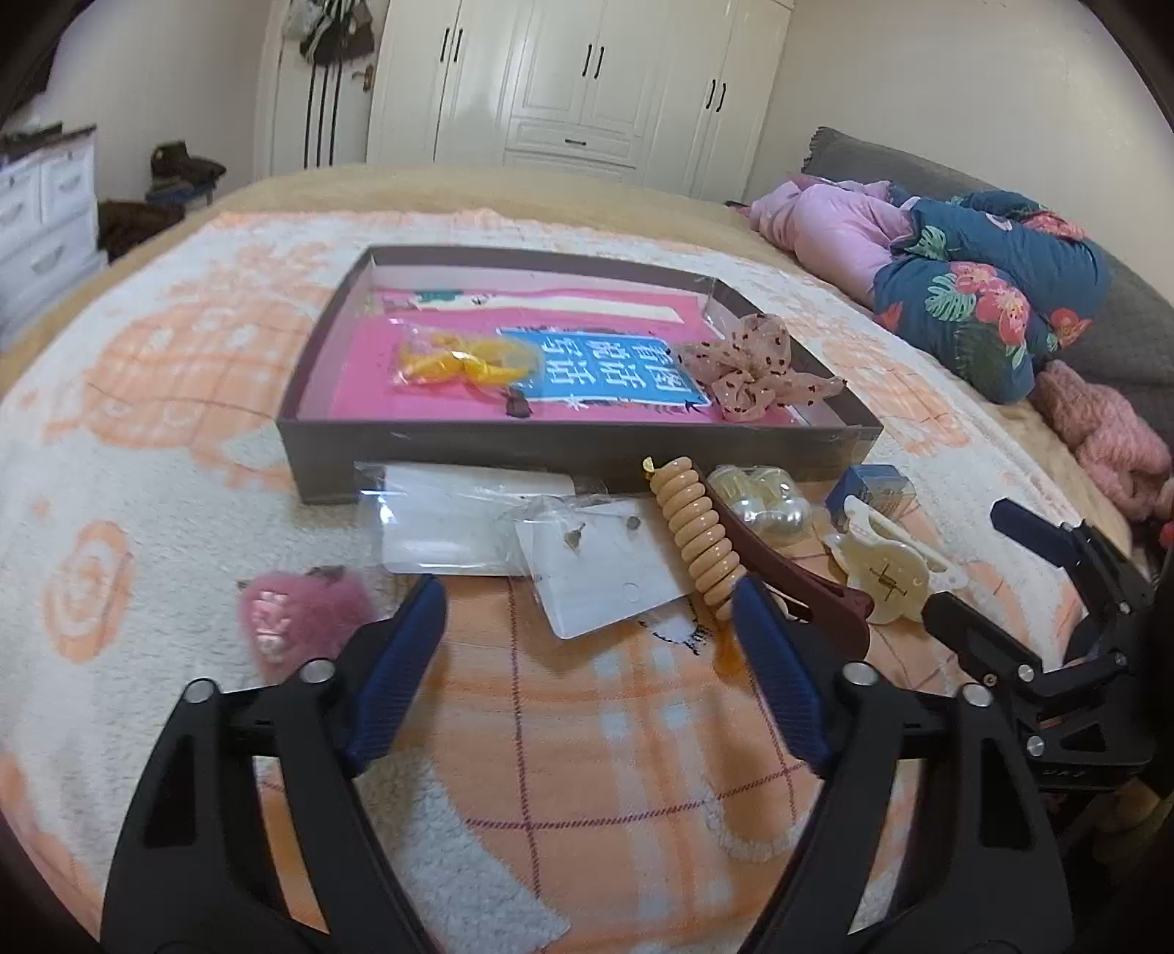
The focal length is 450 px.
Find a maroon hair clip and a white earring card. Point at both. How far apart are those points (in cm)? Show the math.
Maroon hair clip: at (800, 588), depth: about 13.6 cm
White earring card: at (610, 580), depth: about 13.8 cm
Offset across the image: about 6.5 cm
Depth offset = 13.8 - 13.6 = 0.2 cm
Straight-line distance = sqrt(offset across the image^2 + depth offset^2) = sqrt(6.5^2 + 0.2^2) = 6.5 cm
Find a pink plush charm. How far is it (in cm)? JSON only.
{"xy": [301, 610], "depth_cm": 9.0}
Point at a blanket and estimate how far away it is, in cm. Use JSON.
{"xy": [624, 771], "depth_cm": 10.3}
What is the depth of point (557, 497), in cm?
15.9
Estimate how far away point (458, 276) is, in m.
0.316
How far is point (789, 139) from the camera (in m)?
1.962
